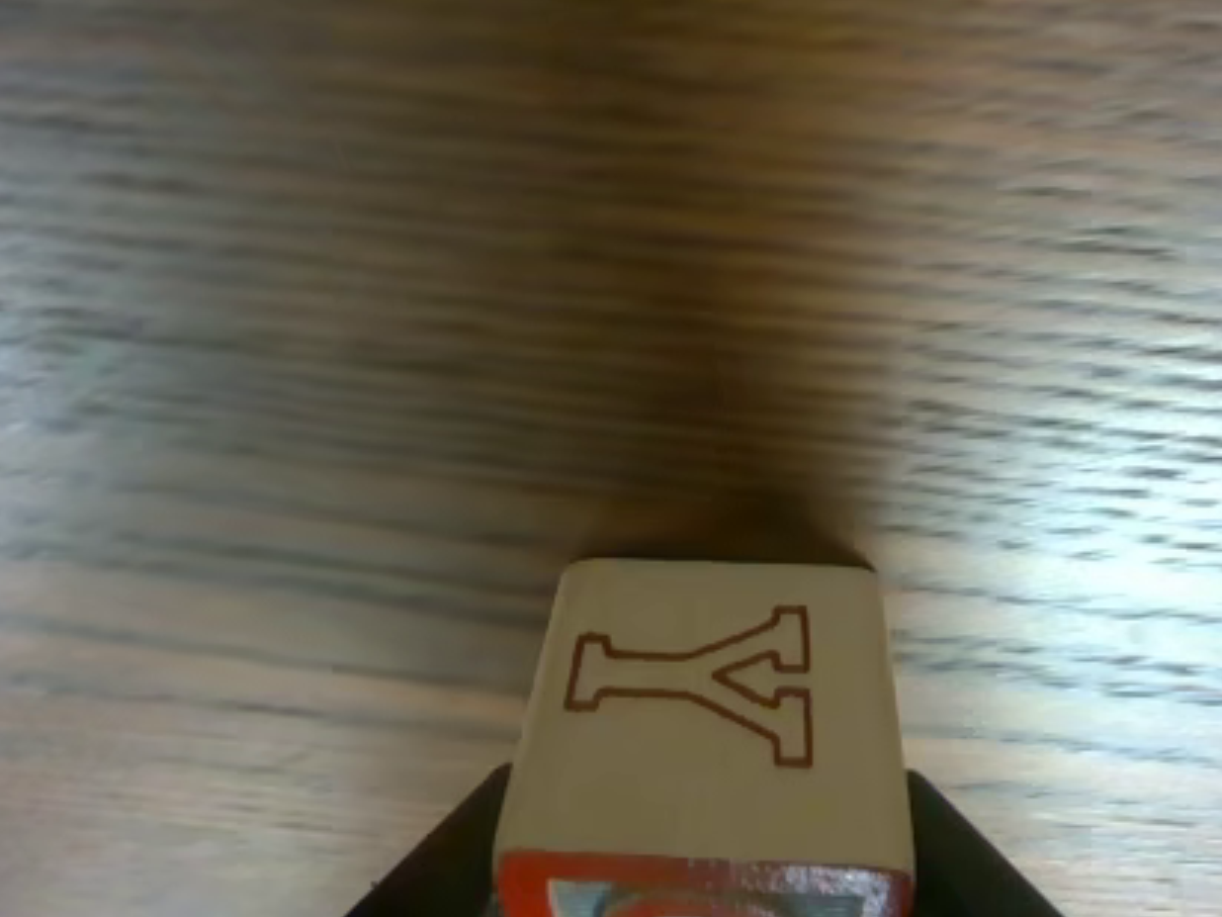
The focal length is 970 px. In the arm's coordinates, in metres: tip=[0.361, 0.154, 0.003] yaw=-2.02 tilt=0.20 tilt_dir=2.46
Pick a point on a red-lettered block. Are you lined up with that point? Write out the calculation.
Red-lettered block: pixel (701, 847)
Going straight down, the gripper lands at: (707, 720)
Error right in the picture ~ 0.001 m
Error up in the picture ~ 0.023 m, ignoring height (the point only appears below the landing spot because of the viewpoint)
Picture right, in the arm's axes = (cos(yaw), sin(yaw)) = (cos(-2.02), sin(-2.02)) = (-0.434, -0.901)
Picture up, in the arm's axes = (-sin(yaw), cos(yaw)) = (0.901, -0.434)
Move = error right * picture right + error up * picture up = 0.001 * (-0.434, -0.901) + 0.023 * (0.901, -0.434) = (0.020, -0.011) m
New position = tip + move = (0.361, 0.154) + (0.020, -0.011) = (0.381, 0.143) m
Distance to move = sqrt(0.020**2 + (-0.011)**2) = 0.023 m
Lined up (within 0.02 m)? 0.023 >= 0.02, so no
